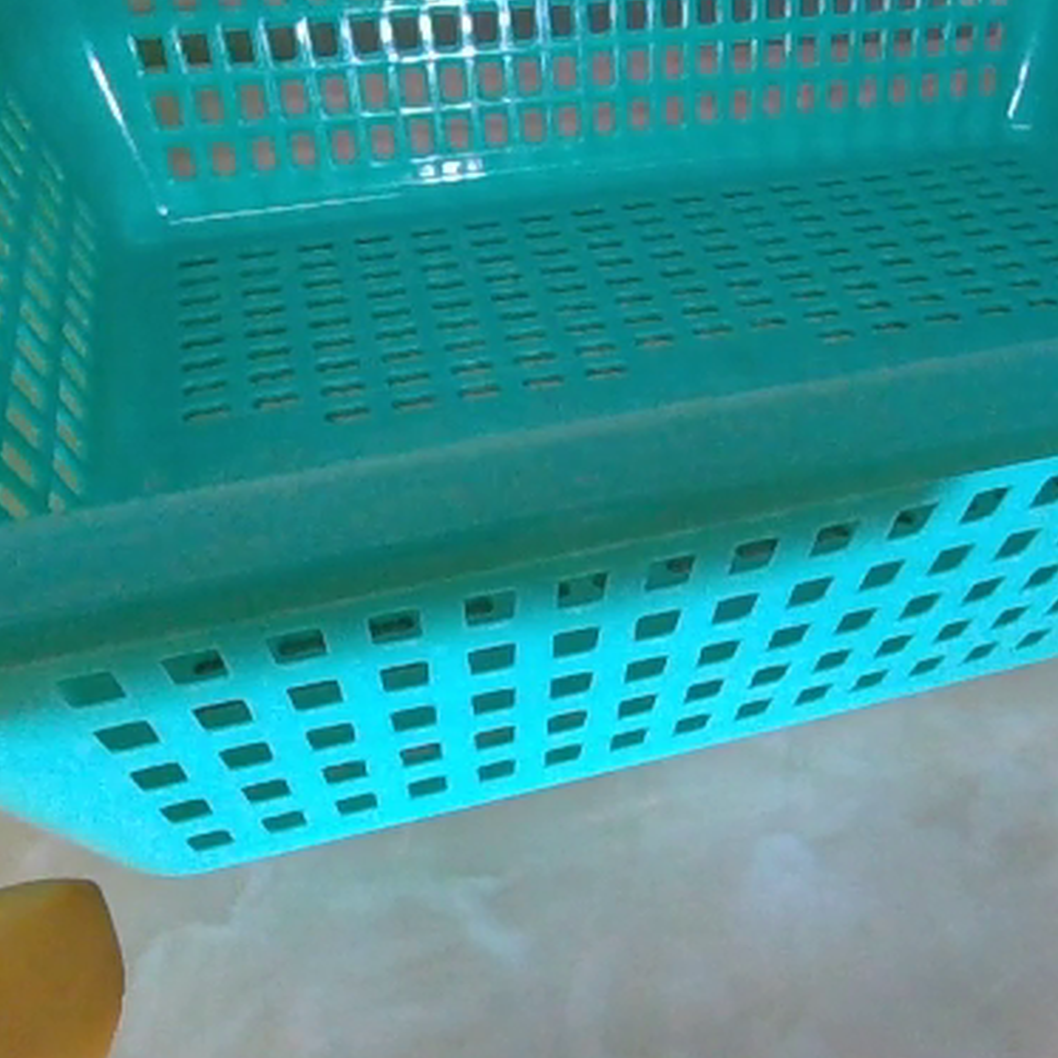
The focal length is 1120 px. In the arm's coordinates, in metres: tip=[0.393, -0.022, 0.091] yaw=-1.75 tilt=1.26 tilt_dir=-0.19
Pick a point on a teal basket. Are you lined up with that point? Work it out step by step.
Teal basket: pixel (466, 534)
Where the gripper would land if lowered straight down: below the picture
Error right in the picture ≈ -0.017 m
Error up in the picture ≈ 0.023 m
Picture right, in the arm's axes = (cos(yaw), sin(yaw)) = (cos(-1.75), sin(-1.75)) = (-0.178, -0.984)
Picture up, in the arm's axes = (-sin(yaw), cos(yaw)) = (0.984, -0.178)
Move = error right × picture right + error up × picture up = -0.017 × (-0.178, -0.984) + 0.023 × (0.984, -0.178) = (0.026, 0.013) m
Goal = tip + move = (0.393, -0.022) + (0.026, 0.013) = (0.419, -0.009) m
Distance to move = √(0.026² + 0.013²) = 0.029 m
Lined up (within 0.02 m)? 0.029 ≥ 0.02, so no
